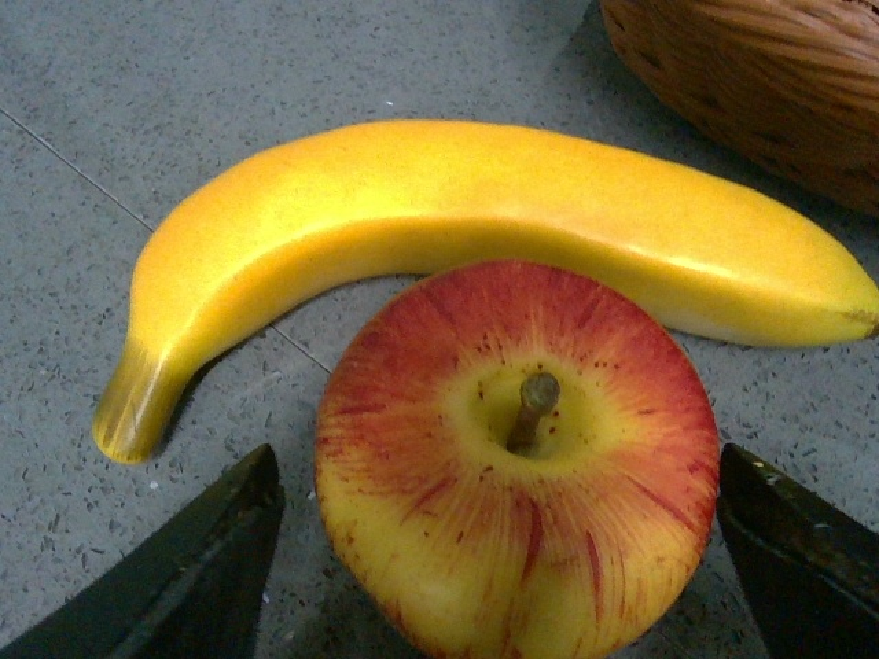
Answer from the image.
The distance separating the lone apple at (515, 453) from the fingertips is 0.018 meters.
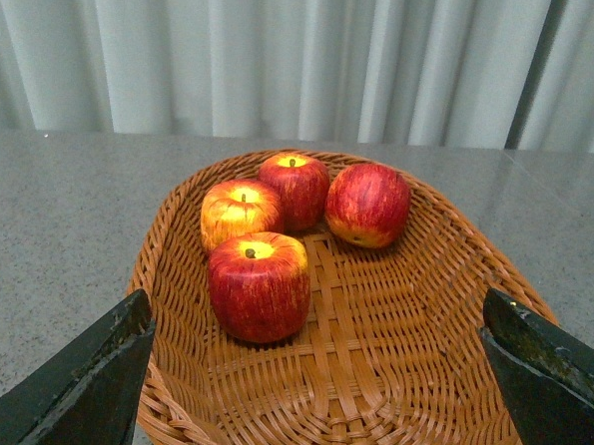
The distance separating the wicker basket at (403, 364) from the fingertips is 0.186 meters.
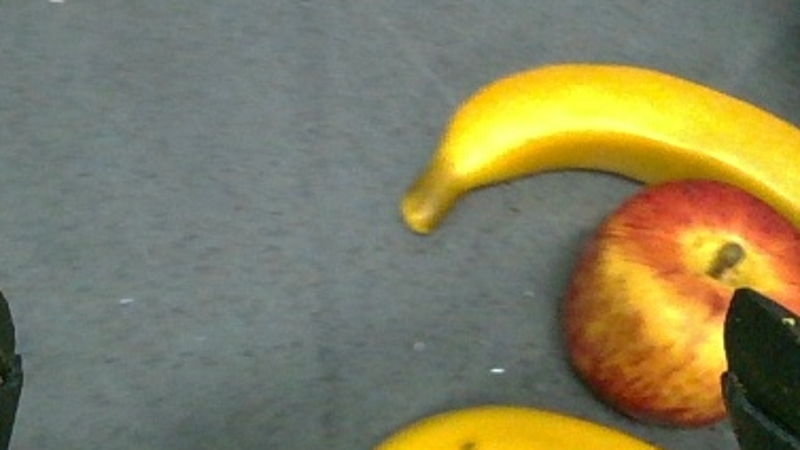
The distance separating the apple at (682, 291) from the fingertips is 0.173 meters.
